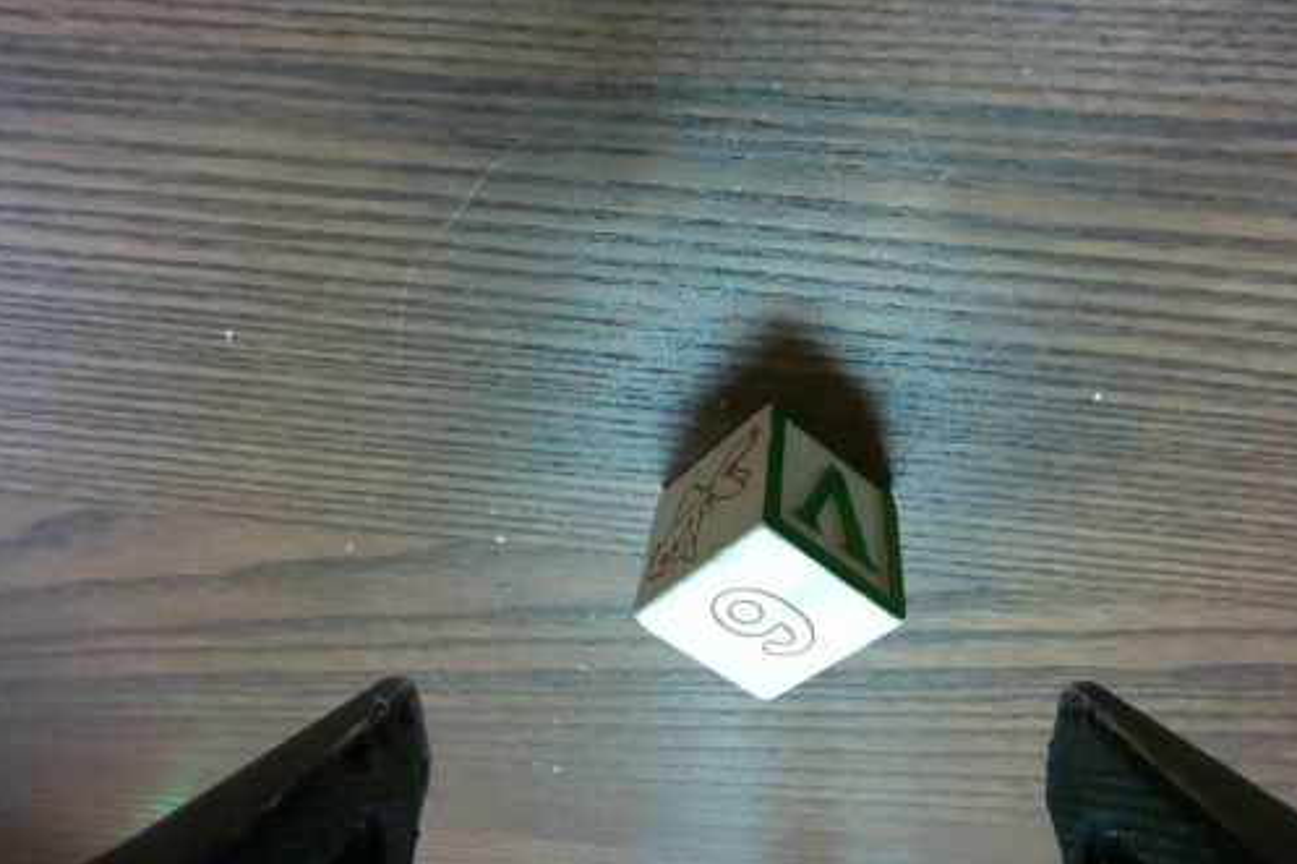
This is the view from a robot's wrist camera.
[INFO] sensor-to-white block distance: 12cm
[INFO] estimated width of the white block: 4cm
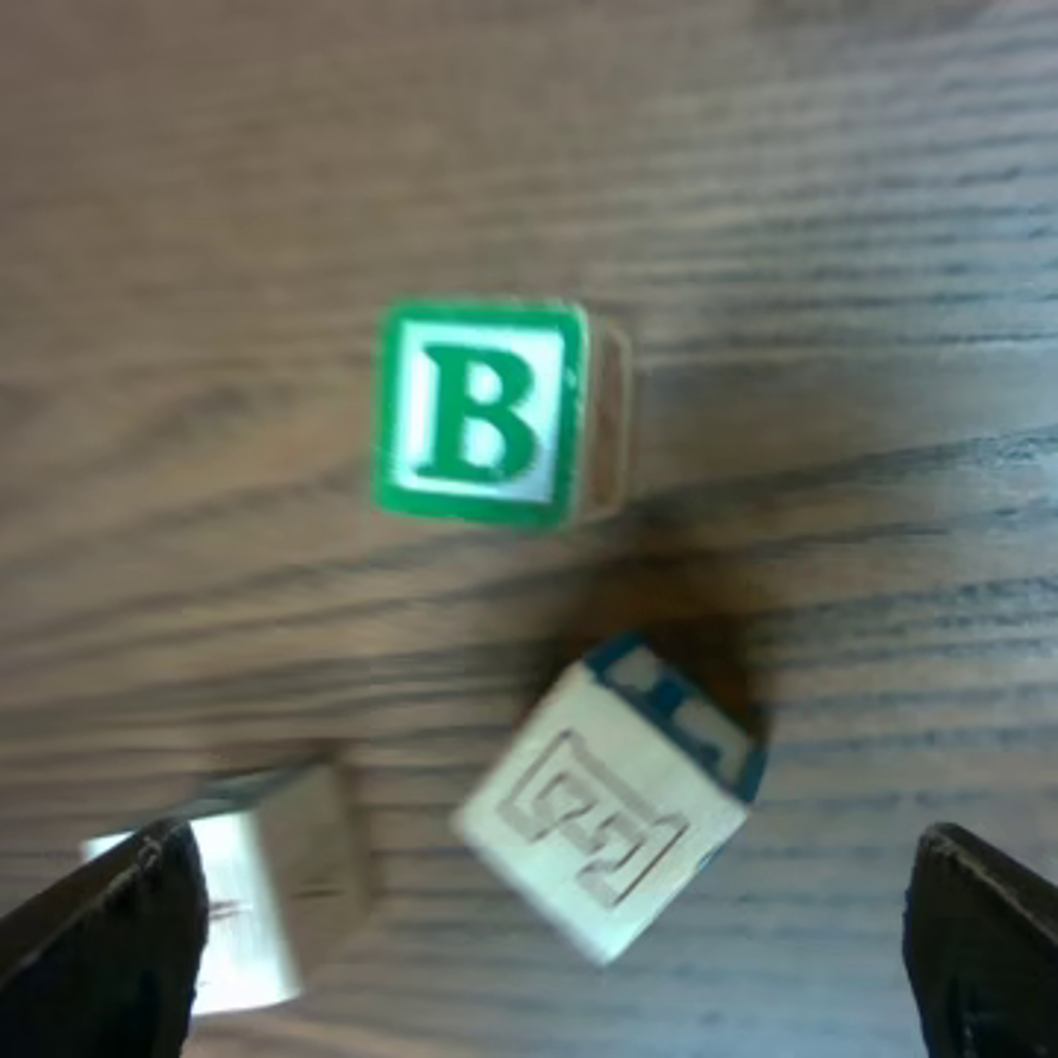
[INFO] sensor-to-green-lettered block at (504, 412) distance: 13cm
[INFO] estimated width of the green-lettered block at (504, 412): 4cm
